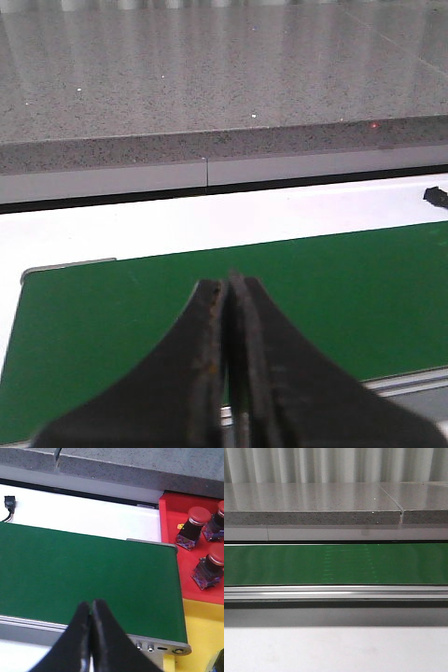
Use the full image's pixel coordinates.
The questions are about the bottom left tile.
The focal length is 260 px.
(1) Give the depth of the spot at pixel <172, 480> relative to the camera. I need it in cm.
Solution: Around 49.8 centimeters.
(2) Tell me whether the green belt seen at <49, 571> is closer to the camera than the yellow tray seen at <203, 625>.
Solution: Yes.
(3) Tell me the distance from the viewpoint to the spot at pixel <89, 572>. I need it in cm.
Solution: Around 34.9 centimeters.
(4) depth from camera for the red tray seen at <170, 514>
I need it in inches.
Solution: Around 21.9 inches.
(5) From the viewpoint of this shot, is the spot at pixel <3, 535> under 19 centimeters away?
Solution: No.
